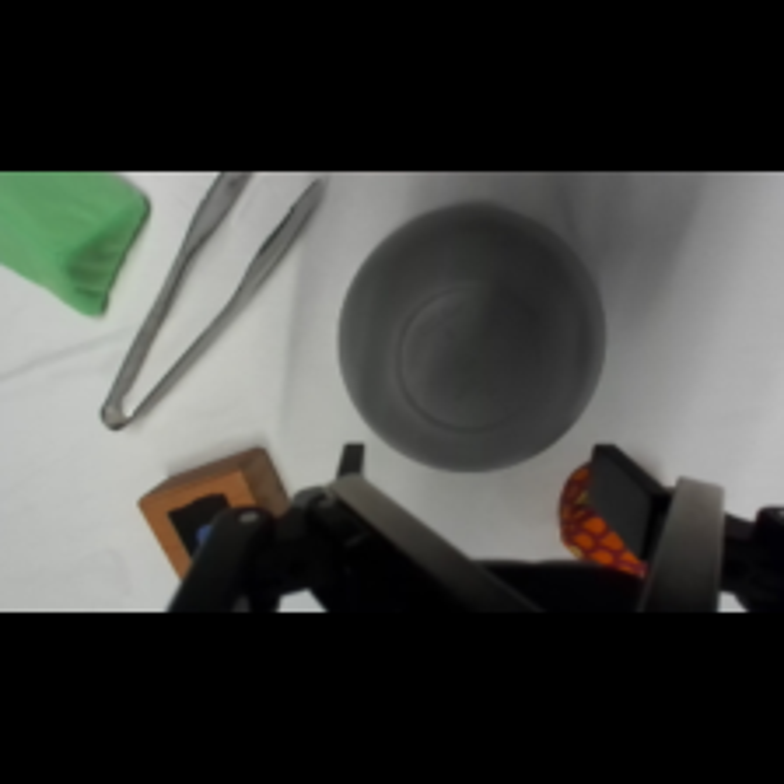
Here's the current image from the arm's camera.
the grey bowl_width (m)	0.148
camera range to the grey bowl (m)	0.227
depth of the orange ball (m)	0.265
